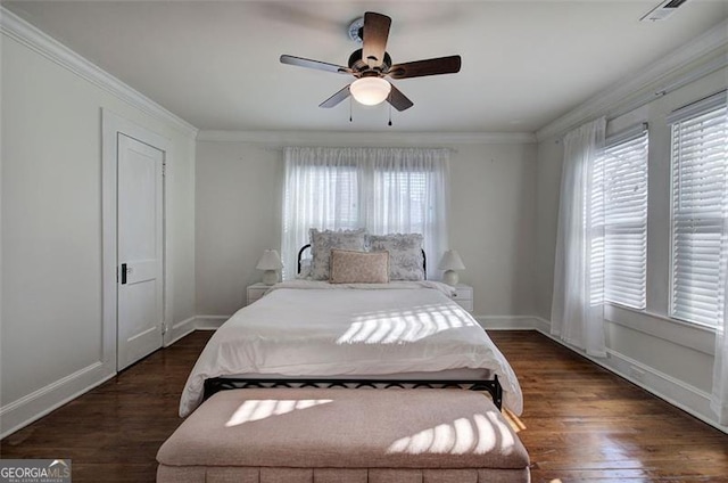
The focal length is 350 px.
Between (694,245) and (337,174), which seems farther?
(337,174)

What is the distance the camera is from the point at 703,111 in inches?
93.0

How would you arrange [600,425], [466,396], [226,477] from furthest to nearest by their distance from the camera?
[600,425] > [466,396] > [226,477]

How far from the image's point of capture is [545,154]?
4.34 meters

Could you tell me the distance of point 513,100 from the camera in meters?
3.38

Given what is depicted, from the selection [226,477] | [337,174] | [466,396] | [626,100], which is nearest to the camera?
[226,477]

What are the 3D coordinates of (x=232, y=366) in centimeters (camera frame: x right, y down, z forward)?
(-73, 69, 193)

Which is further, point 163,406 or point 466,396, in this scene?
point 163,406

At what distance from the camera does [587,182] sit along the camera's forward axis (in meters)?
3.38

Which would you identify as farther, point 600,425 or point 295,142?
point 295,142

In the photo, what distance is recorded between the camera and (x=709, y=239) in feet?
7.66

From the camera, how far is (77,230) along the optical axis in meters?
2.62

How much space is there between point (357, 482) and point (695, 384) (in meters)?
2.49

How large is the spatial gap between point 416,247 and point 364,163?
1.28 metres

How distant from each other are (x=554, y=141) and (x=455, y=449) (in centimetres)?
389

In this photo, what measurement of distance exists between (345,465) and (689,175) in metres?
2.96

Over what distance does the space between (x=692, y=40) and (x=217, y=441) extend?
11.9 feet

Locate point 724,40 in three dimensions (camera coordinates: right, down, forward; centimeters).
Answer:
(226, -126, 219)

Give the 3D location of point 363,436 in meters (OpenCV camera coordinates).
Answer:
(0.00, 0.80, 1.44)

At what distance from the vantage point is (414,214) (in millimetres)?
4445

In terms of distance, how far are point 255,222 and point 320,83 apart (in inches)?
84.0

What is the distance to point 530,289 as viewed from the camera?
4.57 meters

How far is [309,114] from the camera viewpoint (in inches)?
149
